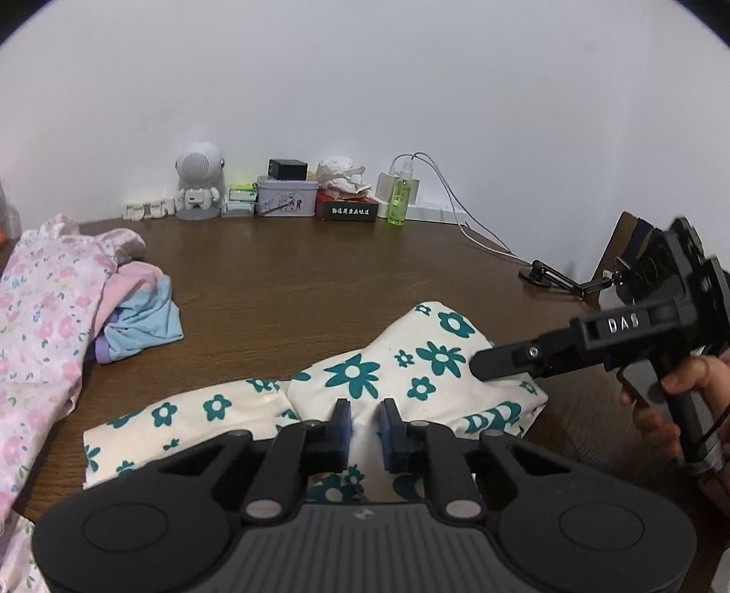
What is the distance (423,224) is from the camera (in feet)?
2.145

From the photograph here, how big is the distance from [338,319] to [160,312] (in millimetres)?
159

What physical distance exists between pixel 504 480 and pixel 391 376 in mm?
104

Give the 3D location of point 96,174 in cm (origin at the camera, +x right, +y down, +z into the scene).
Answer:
(-48.3, -27.9, 42.2)

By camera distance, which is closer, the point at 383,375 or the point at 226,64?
the point at 383,375

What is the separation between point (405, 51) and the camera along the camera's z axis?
0.502 m

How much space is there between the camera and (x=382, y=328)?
1.026 ft

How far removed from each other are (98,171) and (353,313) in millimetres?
547

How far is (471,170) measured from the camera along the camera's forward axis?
0.715 m

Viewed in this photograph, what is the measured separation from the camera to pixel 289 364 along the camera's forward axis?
24.9 centimetres

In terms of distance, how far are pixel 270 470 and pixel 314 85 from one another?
640mm

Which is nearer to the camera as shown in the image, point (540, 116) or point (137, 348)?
point (137, 348)

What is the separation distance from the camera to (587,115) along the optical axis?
717 mm

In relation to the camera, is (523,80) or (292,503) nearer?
(292,503)

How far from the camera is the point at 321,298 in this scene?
0.339 metres

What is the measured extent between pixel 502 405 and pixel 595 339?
6.5 centimetres

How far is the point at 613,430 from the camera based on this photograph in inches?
9.34

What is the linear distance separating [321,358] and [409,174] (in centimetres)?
48.8

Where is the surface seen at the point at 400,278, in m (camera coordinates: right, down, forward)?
(0.042, -0.062, 0.411)

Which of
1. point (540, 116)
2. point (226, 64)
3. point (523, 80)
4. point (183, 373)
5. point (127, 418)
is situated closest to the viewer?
point (127, 418)

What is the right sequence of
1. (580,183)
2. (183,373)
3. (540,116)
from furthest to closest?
(580,183) → (540,116) → (183,373)

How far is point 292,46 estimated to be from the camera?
43.7 centimetres

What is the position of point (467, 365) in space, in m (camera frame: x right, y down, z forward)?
(0.062, 0.022, 0.201)
